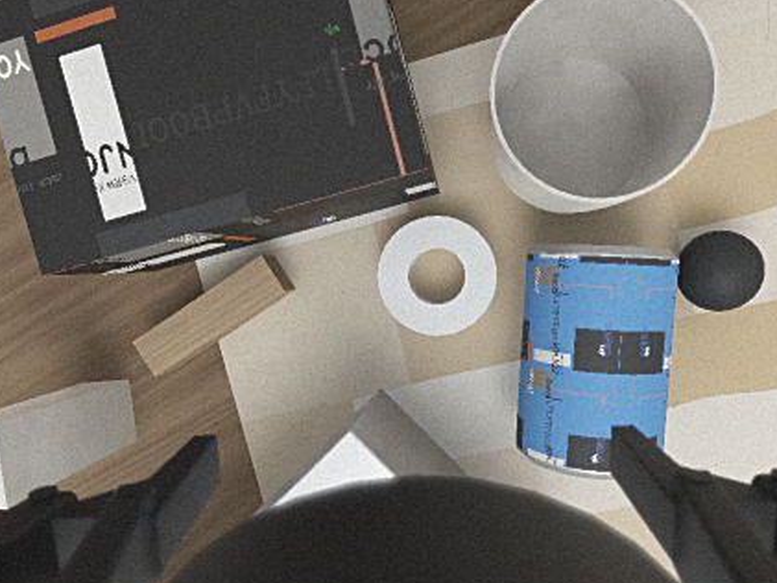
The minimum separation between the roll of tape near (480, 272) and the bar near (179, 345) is 5.3 cm.
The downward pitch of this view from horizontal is 82°.
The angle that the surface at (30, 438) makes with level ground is 90°.
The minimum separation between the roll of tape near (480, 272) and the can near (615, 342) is 1.7 cm.
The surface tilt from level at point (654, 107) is 87°.
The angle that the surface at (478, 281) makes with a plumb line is 90°.
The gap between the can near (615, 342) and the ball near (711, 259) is 0.8 cm.
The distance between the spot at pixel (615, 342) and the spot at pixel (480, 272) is 8.8 cm.
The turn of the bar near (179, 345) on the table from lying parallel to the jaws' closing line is 32°.
